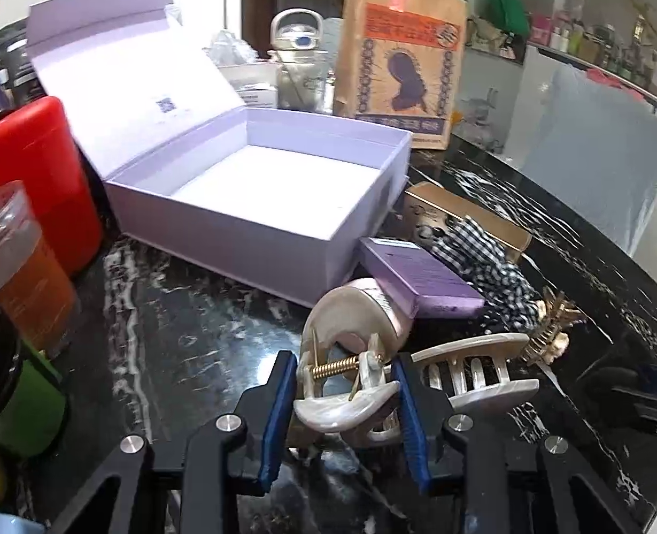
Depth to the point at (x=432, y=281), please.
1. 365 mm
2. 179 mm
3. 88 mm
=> 2
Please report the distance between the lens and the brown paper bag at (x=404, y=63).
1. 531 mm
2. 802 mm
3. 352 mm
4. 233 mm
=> 3
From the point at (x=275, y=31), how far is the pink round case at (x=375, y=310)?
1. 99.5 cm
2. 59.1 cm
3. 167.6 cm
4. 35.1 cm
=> 2
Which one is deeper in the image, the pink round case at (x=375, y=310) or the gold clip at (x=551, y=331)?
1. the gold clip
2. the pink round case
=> 1
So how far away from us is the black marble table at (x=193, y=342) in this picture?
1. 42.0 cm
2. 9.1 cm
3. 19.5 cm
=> 3
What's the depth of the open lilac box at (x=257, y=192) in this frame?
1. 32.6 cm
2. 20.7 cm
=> 1
